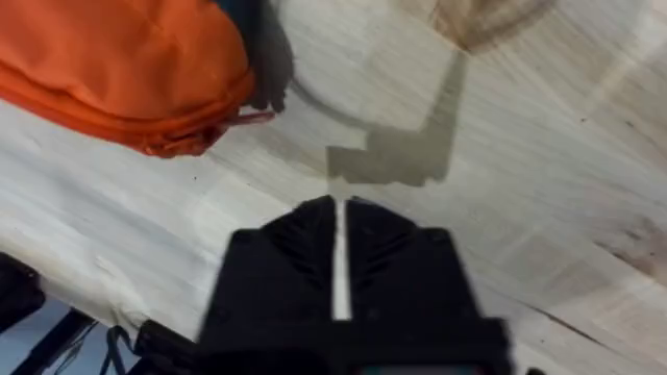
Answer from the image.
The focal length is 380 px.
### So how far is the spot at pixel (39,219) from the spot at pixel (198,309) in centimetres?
16.3

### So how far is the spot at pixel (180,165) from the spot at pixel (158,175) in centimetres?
2.4

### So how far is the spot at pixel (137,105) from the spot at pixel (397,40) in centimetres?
10.9

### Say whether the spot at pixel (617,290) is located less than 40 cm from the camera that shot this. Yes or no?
yes

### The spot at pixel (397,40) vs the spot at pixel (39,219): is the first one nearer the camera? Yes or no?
yes

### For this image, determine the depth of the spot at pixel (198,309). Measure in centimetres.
35.6

